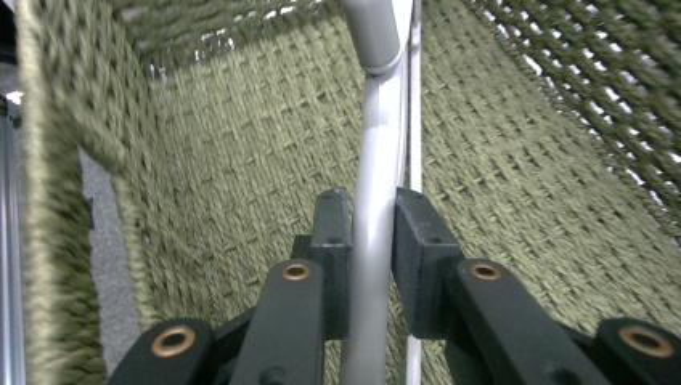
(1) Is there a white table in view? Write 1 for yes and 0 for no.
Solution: 0
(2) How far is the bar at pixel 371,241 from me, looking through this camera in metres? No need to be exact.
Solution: That's 0.09 meters.
